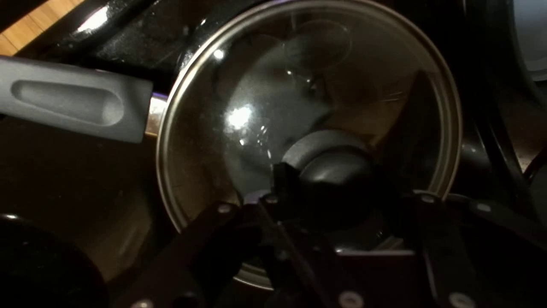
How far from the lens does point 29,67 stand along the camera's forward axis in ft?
0.491

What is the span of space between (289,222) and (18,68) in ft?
0.485

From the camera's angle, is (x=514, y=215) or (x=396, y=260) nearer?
(x=396, y=260)

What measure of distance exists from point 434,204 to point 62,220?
0.991ft

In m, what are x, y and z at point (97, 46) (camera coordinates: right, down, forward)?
(-0.137, -0.084, 0.242)

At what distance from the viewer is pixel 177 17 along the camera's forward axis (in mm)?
247

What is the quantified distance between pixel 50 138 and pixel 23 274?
13.6cm

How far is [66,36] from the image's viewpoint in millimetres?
236

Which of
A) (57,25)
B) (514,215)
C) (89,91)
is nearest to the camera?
(514,215)

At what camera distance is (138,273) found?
31.4 centimetres

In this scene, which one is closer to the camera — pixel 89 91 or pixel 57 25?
pixel 89 91

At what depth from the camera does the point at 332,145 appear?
0.173 meters

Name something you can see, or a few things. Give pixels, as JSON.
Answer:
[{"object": "clear lid", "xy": [295, 102]}]

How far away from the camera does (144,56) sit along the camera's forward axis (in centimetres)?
25.1

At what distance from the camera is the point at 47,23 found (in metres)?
0.232

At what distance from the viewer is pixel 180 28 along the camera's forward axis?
25.0 cm

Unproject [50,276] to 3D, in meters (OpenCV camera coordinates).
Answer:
(-0.211, 0.113, 0.294)

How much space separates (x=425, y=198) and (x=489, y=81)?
0.258m
